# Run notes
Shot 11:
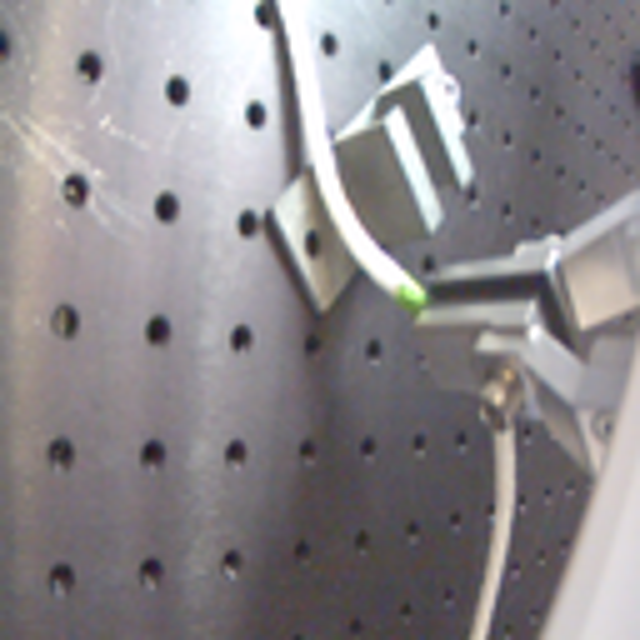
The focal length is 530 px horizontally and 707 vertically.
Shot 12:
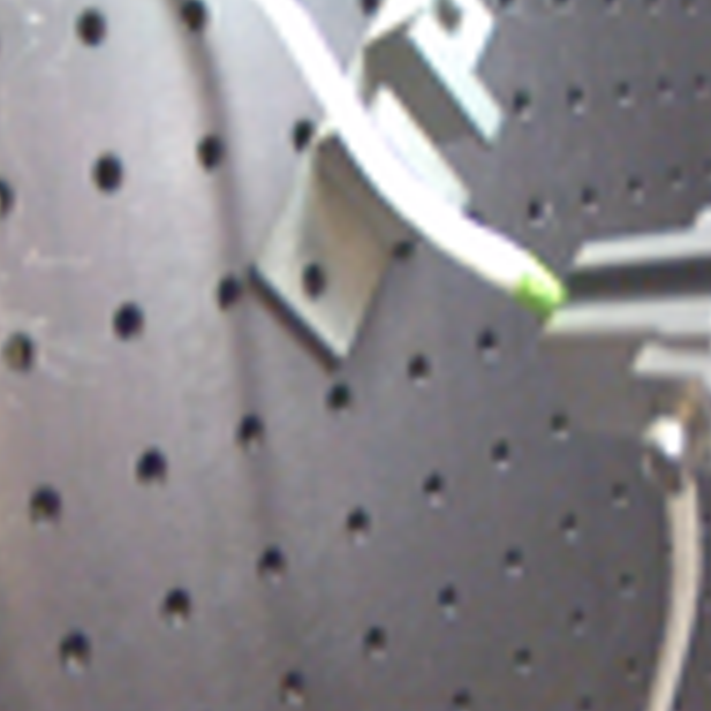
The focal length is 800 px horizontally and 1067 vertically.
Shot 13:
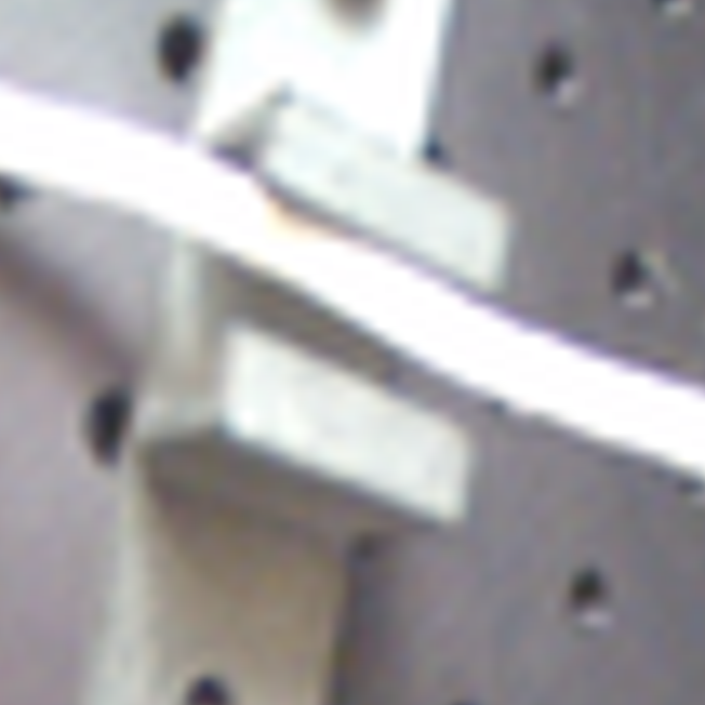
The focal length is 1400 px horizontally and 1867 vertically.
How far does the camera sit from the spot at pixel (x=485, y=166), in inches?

Around 7.3 inches.

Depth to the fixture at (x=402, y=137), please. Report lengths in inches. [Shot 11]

The camera is 5.6 inches from the fixture at (x=402, y=137).

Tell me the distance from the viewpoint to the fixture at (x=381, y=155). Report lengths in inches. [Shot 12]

The camera is 6.1 inches from the fixture at (x=381, y=155).

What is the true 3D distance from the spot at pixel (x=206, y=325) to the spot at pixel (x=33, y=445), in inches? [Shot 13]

Best guess: 0.9 inches.

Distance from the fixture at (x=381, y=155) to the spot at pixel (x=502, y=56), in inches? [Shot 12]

Around 3.4 inches, point to point.

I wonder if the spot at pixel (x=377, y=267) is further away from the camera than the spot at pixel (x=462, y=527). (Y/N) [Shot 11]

N

